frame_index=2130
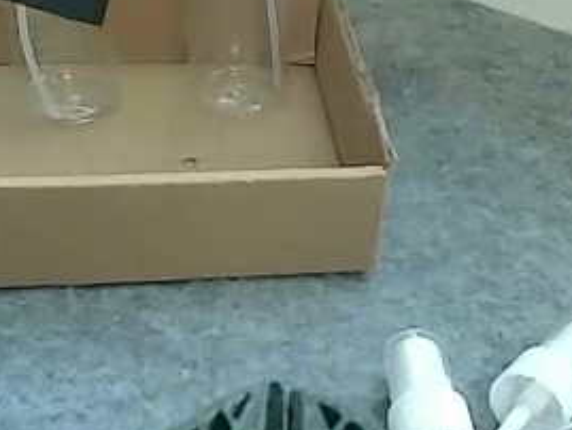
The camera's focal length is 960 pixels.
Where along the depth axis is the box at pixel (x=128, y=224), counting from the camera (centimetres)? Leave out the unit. 29.7
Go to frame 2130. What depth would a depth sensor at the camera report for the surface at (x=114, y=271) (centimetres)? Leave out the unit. 30.9
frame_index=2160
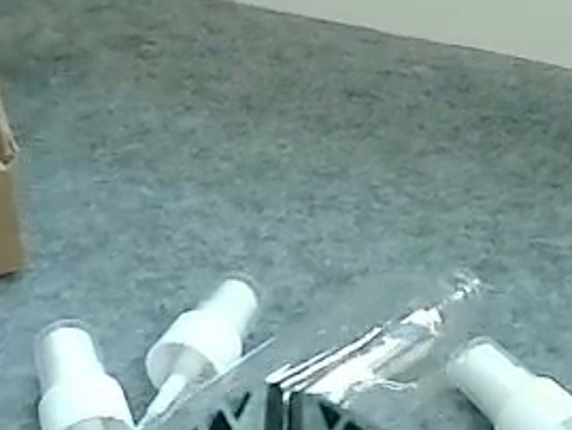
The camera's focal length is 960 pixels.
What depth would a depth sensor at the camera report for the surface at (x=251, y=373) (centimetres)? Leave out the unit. 28.5
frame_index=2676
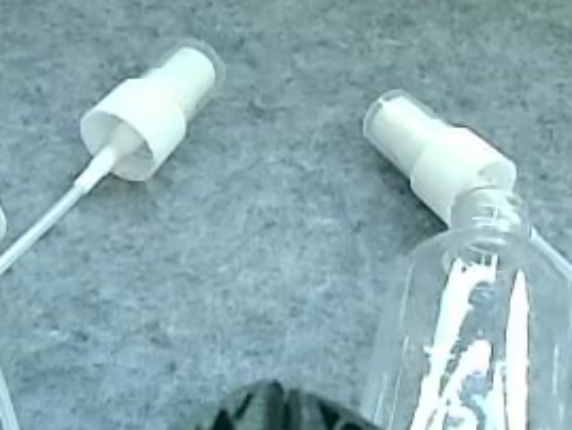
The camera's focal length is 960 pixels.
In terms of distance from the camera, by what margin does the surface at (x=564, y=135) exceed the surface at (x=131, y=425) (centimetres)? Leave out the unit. 6.2
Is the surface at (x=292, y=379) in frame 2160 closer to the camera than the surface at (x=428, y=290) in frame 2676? no
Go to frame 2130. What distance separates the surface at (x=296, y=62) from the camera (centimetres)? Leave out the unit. 43.3
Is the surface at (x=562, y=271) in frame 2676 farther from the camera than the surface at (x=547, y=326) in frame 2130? no
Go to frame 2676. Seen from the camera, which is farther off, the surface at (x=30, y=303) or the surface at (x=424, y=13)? surface at (x=424, y=13)
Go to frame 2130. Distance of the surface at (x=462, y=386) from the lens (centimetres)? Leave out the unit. 28.3
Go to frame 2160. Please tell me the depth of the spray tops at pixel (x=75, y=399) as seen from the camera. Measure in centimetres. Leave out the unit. 24.9
